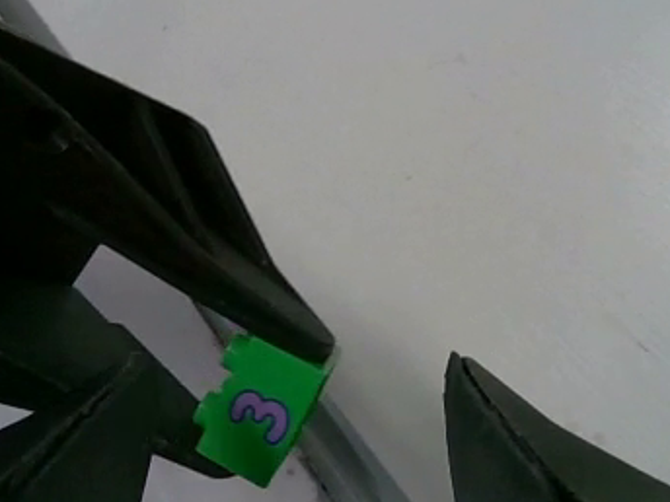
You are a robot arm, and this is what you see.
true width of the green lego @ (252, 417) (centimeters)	2.0
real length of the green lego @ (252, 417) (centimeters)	3.2
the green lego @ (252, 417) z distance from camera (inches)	7.0
